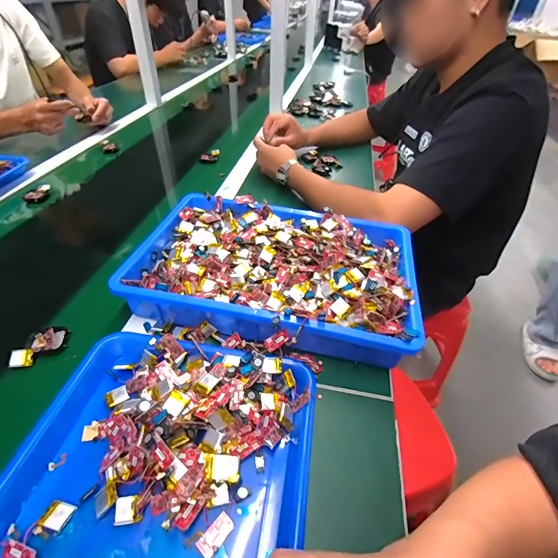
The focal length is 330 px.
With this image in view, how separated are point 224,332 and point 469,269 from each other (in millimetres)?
640

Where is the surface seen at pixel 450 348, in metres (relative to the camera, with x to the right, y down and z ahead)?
(0.490, 0.197, 0.955)

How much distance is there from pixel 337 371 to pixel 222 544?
201 millimetres

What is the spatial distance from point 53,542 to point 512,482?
36.5 centimetres

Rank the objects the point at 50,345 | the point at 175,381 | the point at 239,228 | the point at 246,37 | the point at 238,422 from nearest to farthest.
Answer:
the point at 238,422 < the point at 175,381 < the point at 50,345 < the point at 239,228 < the point at 246,37

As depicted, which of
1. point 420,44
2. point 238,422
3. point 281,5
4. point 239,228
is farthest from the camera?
point 281,5

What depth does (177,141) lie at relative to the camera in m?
2.040

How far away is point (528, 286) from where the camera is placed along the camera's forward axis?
142.6 centimetres

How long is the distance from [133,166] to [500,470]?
1.791 metres

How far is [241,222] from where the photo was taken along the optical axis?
20.53 inches

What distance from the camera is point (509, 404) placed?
1.338 meters

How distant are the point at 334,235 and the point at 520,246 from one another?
1861 millimetres

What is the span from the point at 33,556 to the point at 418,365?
1.239m

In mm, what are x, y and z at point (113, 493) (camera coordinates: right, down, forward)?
(-137, 178, 278)

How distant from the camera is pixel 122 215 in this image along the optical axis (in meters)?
1.735

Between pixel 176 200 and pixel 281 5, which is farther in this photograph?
pixel 176 200

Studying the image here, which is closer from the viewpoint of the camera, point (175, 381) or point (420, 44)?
point (175, 381)

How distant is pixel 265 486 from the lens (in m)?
0.303

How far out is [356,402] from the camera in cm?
38.3

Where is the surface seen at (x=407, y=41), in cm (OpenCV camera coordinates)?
(23.9, -44.2, 62.2)

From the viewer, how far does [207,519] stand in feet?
0.908

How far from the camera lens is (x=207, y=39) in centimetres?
199.6

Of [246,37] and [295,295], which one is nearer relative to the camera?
[295,295]
